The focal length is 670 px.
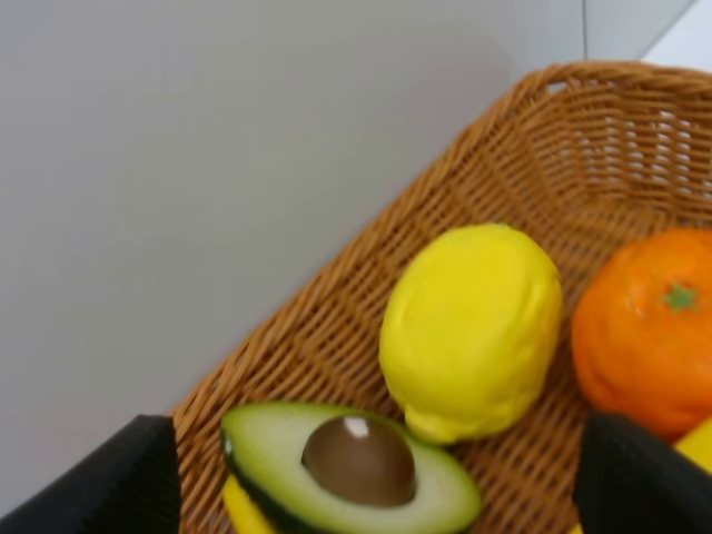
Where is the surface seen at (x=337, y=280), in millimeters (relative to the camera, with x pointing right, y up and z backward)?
(-7, -7, -261)

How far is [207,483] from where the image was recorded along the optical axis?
24.1cm

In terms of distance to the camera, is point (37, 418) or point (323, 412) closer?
point (37, 418)

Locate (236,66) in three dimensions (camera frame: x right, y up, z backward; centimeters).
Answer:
(-3.7, 6.1, -21.2)

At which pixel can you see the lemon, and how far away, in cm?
(473, 327), 21.9 cm

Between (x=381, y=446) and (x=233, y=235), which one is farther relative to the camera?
(x=233, y=235)

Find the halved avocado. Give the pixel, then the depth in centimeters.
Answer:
[350,466], 20.1 centimeters

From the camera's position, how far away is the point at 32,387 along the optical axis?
8.17 inches

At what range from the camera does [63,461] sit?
22.4 centimetres

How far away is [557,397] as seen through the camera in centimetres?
25.2

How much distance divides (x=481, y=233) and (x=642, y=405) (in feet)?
0.252

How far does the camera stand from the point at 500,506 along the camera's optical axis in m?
0.233

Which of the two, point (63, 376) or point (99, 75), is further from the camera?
point (63, 376)

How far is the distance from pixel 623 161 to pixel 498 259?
0.105 meters

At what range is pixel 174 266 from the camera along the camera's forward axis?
0.225 metres

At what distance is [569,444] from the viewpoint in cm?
24.0

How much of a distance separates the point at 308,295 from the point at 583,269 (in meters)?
0.117

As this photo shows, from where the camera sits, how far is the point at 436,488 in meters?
0.209

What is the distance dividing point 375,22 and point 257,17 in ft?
0.167
